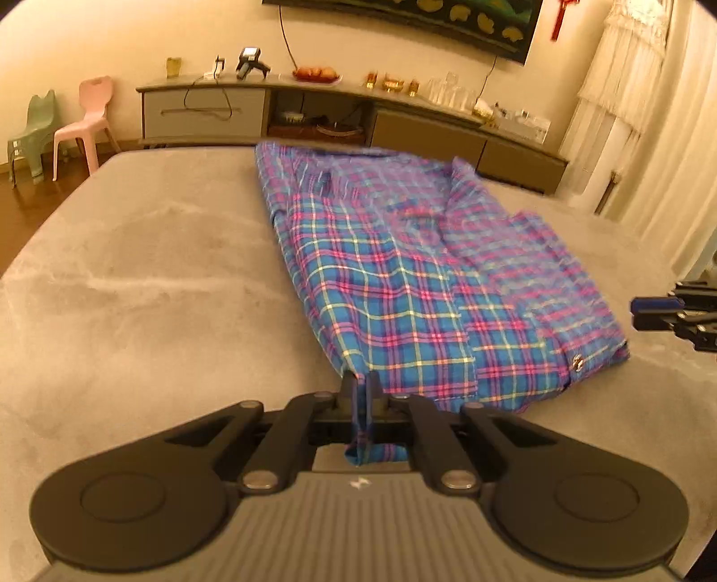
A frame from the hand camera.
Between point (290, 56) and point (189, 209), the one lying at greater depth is point (290, 56).
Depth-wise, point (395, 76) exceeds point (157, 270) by 1.3 m.
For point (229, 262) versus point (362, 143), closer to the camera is point (229, 262).
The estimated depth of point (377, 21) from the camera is 1.3 m.
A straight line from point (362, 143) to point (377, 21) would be 0.7 m long.
